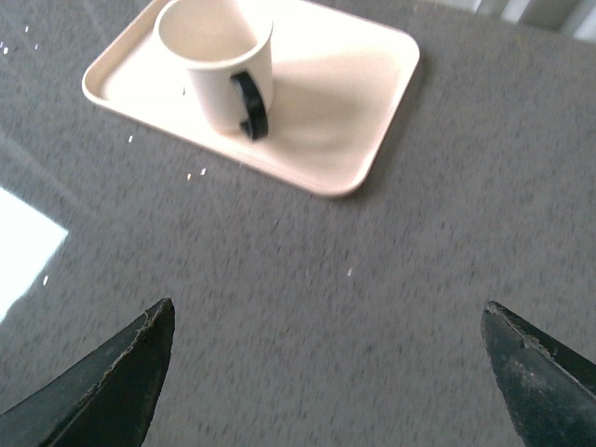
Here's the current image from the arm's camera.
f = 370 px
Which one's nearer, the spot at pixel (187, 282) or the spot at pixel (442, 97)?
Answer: the spot at pixel (187, 282)
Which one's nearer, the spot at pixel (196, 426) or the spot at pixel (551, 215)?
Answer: the spot at pixel (196, 426)
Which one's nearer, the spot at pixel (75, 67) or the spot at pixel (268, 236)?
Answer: the spot at pixel (268, 236)
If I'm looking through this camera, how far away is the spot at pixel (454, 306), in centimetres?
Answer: 29.7 centimetres
